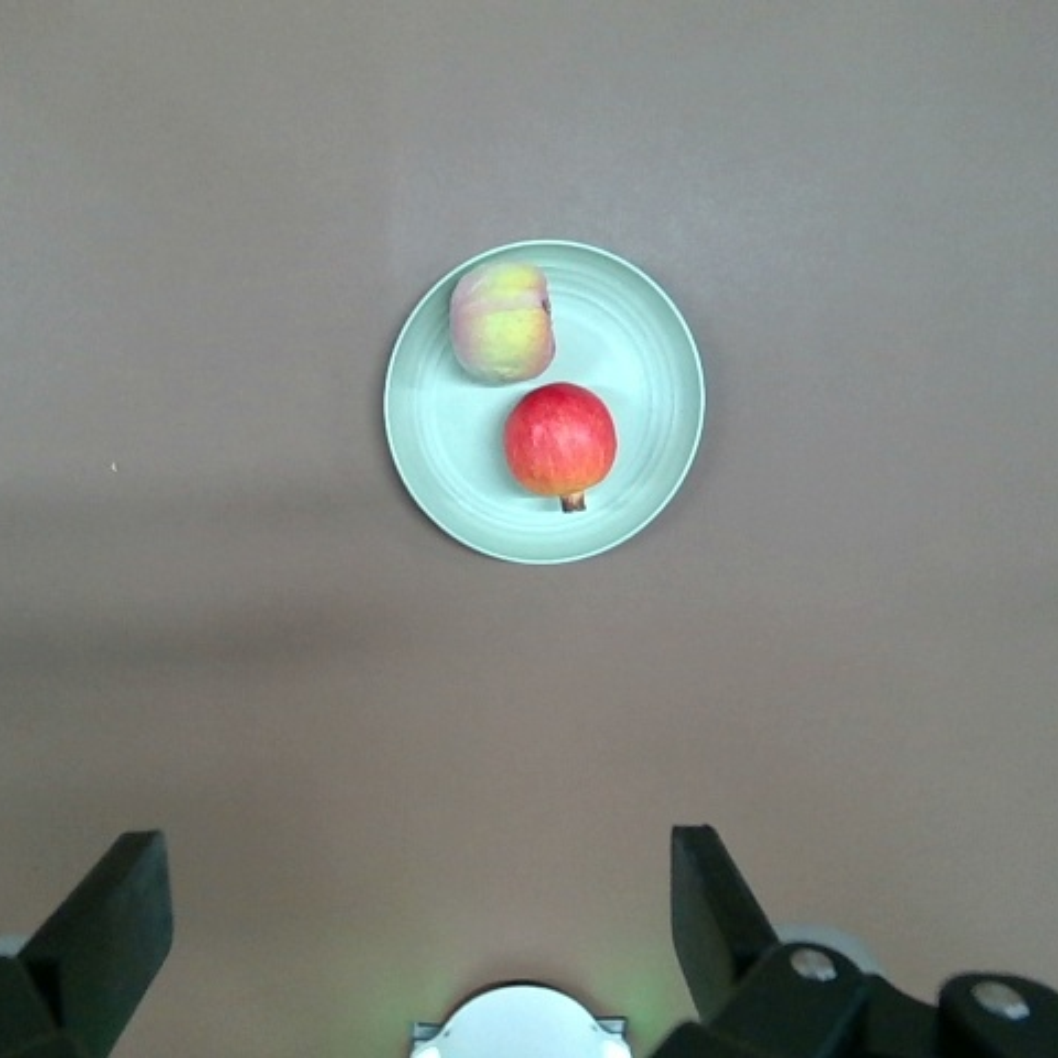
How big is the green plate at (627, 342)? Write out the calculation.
Physical size ≈ 22.4 cm
Edges: (544, 241), (544, 563)
Size in pixels = 563 - 241 = 322 px
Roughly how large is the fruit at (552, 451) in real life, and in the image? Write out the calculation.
Physical size ≈ 7.6 cm
Edges: (528, 489), (591, 393)
Size in pixels = sqrt((591 - 528)^2 + (489 - 393)^2) = 115 px
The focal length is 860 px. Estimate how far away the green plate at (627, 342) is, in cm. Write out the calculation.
Depth = focal length * physical size / size in pixels = 860 * 22.4 / 322 = 59.8 cm
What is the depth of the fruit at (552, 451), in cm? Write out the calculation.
Depth = focal length * physical size / size in pixels = 860 * 7.6 / 115 = 56.8 cm
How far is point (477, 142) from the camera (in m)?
0.580
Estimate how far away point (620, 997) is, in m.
0.714
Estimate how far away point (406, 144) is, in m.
0.579
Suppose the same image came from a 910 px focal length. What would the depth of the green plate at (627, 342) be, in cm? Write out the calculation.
Depth = focal length * physical size / size in pixels = 910 * 22.4 / 322 = 63.3 cm
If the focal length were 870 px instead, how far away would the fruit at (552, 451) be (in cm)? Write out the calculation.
Depth = focal length * physical size / size in pixels = 870 * 7.6 / 115 = 57.5 cm
